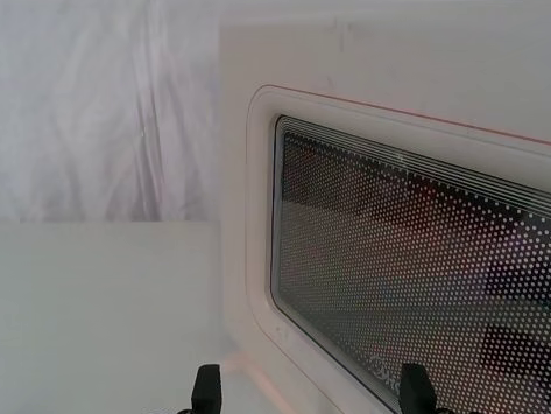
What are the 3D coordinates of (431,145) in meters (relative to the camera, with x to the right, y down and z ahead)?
(0.059, -0.023, 0.175)

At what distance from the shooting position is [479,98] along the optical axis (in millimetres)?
148

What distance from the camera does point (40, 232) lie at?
1.917ft

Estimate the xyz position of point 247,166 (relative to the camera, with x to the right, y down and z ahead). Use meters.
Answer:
(-0.017, -0.025, 0.289)

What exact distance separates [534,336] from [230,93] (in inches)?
8.44

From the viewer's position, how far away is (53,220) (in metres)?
0.675

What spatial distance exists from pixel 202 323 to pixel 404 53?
30.8 centimetres

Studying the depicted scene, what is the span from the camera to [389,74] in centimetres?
17.9

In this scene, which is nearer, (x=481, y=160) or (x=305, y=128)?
(x=481, y=160)

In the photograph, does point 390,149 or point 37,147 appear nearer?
point 390,149

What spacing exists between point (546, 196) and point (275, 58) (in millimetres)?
153

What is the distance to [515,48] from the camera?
135mm

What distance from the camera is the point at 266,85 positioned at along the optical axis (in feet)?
0.842

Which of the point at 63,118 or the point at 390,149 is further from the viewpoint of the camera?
the point at 63,118

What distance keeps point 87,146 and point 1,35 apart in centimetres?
16.9

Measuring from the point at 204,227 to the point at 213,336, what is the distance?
0.237 meters

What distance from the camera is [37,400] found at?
32.1 cm

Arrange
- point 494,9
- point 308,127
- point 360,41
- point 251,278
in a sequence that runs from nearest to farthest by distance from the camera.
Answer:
point 494,9 < point 360,41 < point 308,127 < point 251,278

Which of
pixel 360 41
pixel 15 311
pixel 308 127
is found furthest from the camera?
pixel 15 311

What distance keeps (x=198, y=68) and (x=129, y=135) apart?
0.134 meters

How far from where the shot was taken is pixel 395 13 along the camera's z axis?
17.8 cm

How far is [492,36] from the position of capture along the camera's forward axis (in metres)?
0.142

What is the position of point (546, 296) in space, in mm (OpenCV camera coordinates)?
(96, 32, 160)
